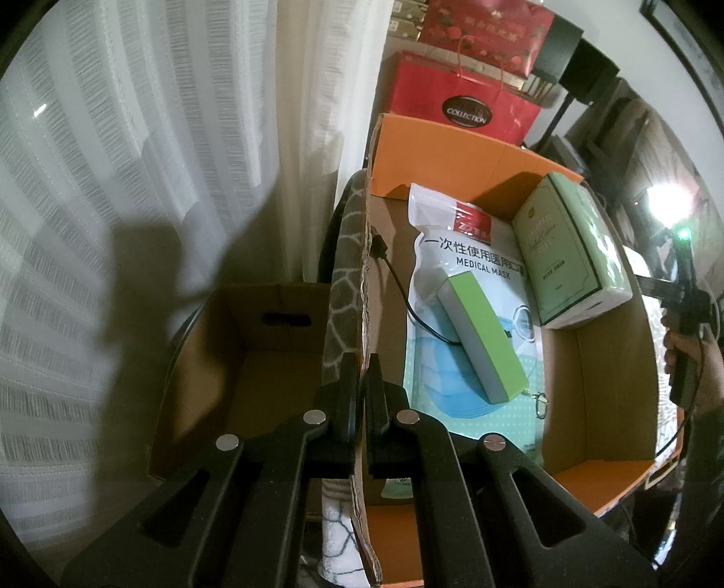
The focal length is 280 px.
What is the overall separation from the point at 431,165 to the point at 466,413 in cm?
21.2

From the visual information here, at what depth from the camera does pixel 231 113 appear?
18.6 cm

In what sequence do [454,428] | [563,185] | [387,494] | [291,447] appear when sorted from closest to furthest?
[291,447]
[387,494]
[454,428]
[563,185]

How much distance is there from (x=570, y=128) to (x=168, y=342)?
1.480 m

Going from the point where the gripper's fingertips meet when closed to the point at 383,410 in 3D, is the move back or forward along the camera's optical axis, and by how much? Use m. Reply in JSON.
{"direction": "back", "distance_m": 0.048}

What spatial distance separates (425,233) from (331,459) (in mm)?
204

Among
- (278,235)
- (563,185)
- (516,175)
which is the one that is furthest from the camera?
(278,235)

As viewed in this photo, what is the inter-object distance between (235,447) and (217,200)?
29.4cm

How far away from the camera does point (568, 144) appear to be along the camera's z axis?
0.799m

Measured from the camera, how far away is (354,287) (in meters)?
0.133

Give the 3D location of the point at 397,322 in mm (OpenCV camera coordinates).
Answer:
(25, 26, 202)

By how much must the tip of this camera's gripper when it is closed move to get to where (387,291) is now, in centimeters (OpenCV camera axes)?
(1.8, -3.1, 8.5)

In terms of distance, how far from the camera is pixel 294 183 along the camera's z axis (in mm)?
302

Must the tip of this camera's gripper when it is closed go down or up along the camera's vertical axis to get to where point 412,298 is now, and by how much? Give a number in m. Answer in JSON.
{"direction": "up", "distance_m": 0.026}

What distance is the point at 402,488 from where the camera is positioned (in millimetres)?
146

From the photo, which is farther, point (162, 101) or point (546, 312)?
point (546, 312)

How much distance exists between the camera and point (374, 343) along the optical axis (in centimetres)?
19.4

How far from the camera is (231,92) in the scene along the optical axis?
166 millimetres

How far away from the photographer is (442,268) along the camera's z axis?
219 millimetres

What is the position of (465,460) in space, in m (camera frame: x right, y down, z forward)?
(0.028, 0.048, 0.063)

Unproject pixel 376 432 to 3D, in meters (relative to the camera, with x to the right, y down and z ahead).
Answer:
(0.004, 0.043, 0.075)

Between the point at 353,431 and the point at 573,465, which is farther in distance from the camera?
the point at 573,465

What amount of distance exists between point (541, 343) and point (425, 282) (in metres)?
0.127

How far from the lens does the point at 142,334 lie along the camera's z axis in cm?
26.0

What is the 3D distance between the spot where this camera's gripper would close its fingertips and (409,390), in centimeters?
6.7

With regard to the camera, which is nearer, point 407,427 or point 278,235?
point 407,427

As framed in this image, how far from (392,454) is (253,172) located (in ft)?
0.927
